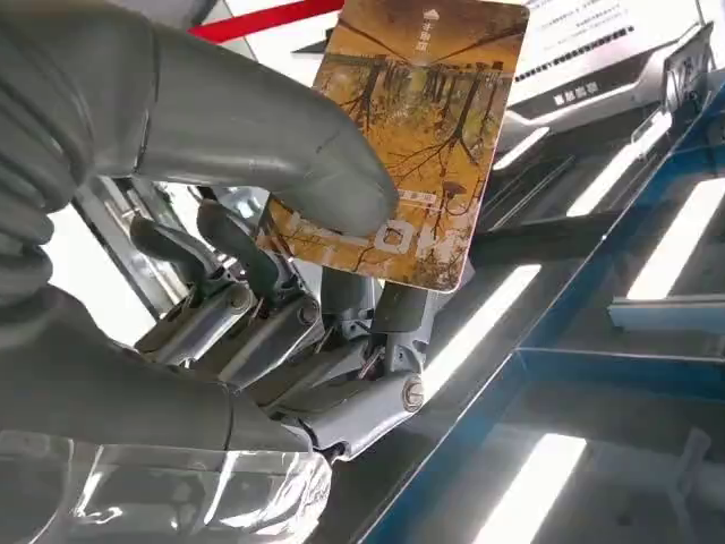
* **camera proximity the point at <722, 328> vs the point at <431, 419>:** the point at <722, 328>
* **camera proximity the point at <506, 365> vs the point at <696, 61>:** the point at <506, 365>
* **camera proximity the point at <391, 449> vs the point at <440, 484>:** the point at <440, 484>
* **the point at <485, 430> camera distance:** 2.38 metres
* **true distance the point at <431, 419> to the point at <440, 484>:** 0.48 metres
